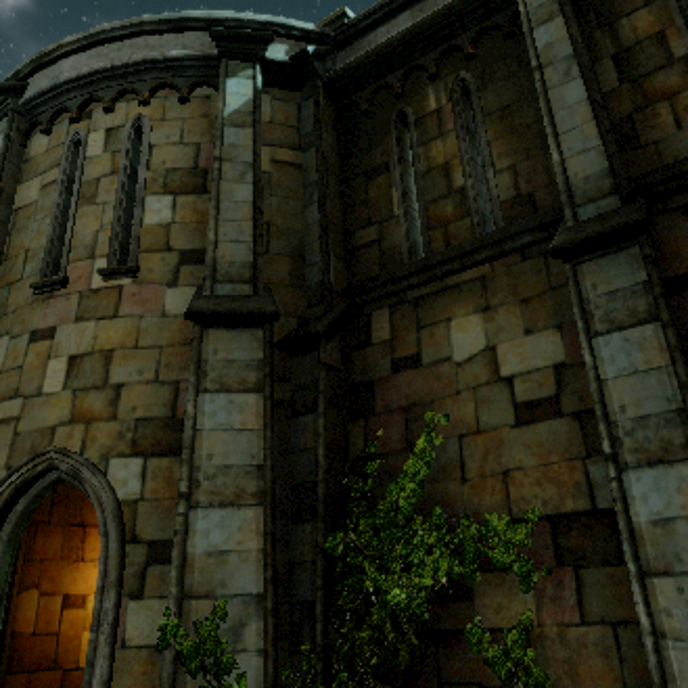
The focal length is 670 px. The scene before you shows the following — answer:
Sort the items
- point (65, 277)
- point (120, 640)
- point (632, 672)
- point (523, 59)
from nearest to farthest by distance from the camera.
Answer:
point (632, 672) < point (120, 640) < point (523, 59) < point (65, 277)

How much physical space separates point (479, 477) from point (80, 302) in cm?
527

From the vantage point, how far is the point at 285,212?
8.95 meters

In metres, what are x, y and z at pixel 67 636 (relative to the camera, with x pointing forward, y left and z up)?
(13.92, 5.38, -5.56)

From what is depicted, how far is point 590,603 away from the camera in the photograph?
5.79 meters

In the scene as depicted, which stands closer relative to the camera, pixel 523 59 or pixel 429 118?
pixel 523 59

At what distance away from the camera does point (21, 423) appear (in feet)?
26.1

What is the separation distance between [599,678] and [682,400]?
2.25m

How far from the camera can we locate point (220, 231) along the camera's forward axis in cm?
830

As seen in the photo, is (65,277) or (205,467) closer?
(205,467)

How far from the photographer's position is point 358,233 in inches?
352

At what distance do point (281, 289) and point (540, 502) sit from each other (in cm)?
401

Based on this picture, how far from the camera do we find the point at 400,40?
29.3 feet

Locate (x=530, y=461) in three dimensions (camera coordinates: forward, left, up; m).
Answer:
(6.49, -1.75, -1.04)

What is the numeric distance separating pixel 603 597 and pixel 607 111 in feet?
15.6

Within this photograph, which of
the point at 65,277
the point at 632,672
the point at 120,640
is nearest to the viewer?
the point at 632,672

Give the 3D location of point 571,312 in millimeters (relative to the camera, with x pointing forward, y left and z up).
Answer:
(6696, -2276, 360)

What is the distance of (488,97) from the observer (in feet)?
26.8

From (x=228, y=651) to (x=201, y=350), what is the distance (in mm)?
2922

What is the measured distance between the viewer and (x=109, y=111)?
31.1 ft

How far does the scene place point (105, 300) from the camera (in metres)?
8.37

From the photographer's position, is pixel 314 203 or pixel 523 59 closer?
pixel 523 59

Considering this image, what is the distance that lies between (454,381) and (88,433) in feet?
13.4
